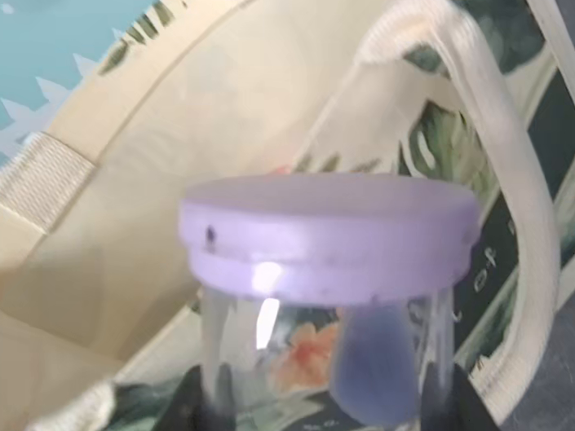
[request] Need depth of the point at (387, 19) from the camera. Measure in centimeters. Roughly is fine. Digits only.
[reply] 16
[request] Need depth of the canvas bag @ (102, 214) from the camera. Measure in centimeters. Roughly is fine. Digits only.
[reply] 32
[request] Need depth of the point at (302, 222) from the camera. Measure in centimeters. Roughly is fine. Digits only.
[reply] 7
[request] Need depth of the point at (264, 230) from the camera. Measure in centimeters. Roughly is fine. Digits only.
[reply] 7
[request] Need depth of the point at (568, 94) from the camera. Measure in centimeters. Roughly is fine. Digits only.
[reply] 26
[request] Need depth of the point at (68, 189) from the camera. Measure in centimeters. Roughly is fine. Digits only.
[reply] 30
